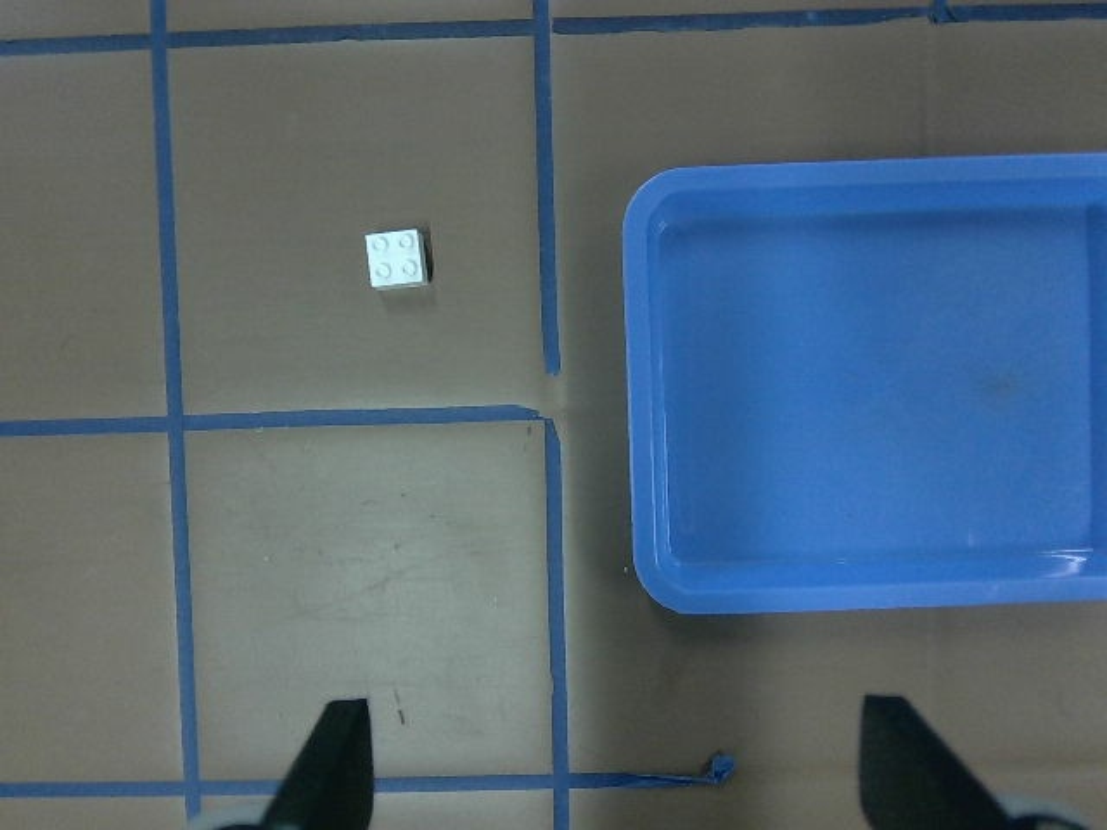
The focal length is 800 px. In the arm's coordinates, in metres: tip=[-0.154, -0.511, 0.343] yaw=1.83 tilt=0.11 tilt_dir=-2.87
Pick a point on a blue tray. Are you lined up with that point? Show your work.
Blue tray: at (867, 341)
Where the gripper would land: (584, 508)
Error right in the picture ≈ 0.179 m
Error up in the picture ≈ 0.102 m
Picture right, in the arm's axes = (cos(yaw), sin(yaw)) = (cos(1.83), sin(1.83)) = (-0.256, 0.967)
Picture up, in the arm's axes = (-sin(yaw), cos(yaw)) = (-0.967, -0.256)
Move = error right · picture right + error up · picture up = 0.179 · (-0.256, 0.967) + 0.102 · (-0.967, -0.256) = (-0.144, 0.147) m
New position = tip + move = (-0.154, -0.511) + (-0.144, 0.147) = (-0.298, -0.364) m
Length of the move = √((-0.144)² + 0.147²) = 0.206 m
Lined up (within 0.02 m)? 0.206 ≥ 0.02, so no
